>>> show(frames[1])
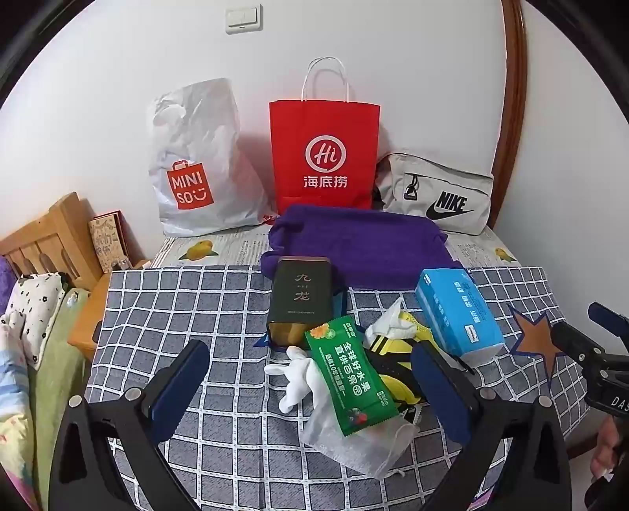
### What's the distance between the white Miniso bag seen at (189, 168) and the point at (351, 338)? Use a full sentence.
The segment joining the white Miniso bag seen at (189, 168) and the point at (351, 338) has a length of 0.394 m.

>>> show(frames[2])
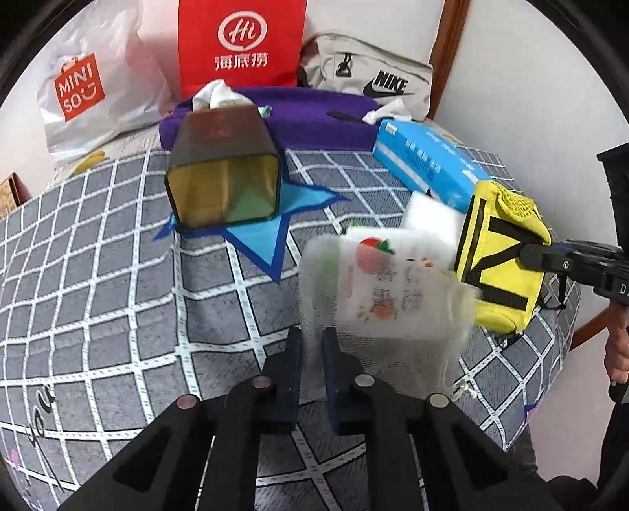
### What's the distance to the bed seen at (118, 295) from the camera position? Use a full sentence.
The image puts the bed seen at (118, 295) at a depth of 0.129 m.

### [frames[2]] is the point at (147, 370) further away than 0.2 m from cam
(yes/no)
no

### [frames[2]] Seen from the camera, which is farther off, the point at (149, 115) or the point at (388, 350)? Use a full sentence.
As for the point at (149, 115) and the point at (388, 350), the farther away is the point at (149, 115).

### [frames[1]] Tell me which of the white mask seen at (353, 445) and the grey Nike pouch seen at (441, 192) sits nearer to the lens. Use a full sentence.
Of the white mask seen at (353, 445) and the grey Nike pouch seen at (441, 192), the one in front from the camera's view is the white mask.

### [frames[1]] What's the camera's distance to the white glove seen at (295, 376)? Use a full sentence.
Along the camera's viewing axis, the white glove seen at (295, 376) is 0.230 m out.

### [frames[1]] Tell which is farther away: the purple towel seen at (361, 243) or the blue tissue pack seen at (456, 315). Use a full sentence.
From the camera's viewpoint, the farther of the purple towel seen at (361, 243) and the blue tissue pack seen at (456, 315) is the purple towel.

